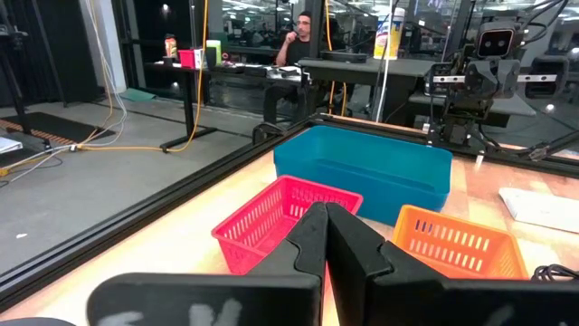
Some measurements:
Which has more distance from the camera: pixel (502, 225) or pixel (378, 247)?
From the camera's viewpoint, the farther of pixel (378, 247) and pixel (502, 225) is pixel (502, 225).
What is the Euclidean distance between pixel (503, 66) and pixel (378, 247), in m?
The actual distance between pixel (503, 66) and pixel (378, 247) is close to 0.527 m.
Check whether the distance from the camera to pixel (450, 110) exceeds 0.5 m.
Yes
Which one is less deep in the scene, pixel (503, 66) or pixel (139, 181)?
In the comparison between pixel (503, 66) and pixel (139, 181), the closer to the camera is pixel (503, 66).
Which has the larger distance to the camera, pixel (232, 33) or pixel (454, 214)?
From the camera's viewpoint, the farther of pixel (232, 33) and pixel (454, 214) is pixel (232, 33).
